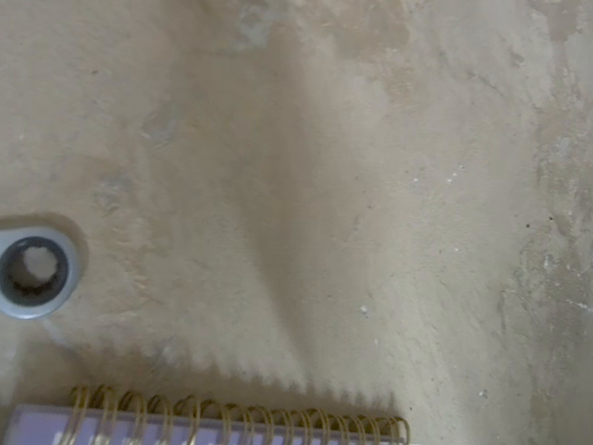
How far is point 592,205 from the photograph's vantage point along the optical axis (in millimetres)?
209

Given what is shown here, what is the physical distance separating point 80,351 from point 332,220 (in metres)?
0.071

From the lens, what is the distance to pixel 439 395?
0.522 feet

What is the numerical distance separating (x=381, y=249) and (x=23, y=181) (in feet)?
0.326

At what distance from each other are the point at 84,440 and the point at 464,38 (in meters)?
0.144

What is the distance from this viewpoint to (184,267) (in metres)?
0.096

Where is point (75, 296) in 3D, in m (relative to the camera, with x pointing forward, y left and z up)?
(0.082, 0.047, -0.015)

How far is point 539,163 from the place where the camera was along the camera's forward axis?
0.582ft

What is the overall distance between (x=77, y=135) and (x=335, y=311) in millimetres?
84

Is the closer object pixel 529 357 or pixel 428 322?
pixel 428 322

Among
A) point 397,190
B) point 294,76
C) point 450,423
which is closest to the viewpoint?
point 294,76

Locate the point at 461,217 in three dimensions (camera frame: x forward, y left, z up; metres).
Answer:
(0.154, -0.055, 0.002)

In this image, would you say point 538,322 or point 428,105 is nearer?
point 428,105

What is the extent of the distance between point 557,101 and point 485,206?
51 mm

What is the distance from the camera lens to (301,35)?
0.101m

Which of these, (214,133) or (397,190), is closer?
(214,133)

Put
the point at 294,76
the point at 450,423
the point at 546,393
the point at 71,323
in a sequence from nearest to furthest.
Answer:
the point at 71,323 → the point at 294,76 → the point at 450,423 → the point at 546,393

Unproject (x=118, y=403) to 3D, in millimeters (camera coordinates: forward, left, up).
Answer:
(89, 39, -37)

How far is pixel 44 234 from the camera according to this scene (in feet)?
0.244

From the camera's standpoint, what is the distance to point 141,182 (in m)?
0.086

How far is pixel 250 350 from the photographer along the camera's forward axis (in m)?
0.110

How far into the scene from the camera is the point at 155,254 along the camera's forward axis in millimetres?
91

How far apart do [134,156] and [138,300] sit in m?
0.030
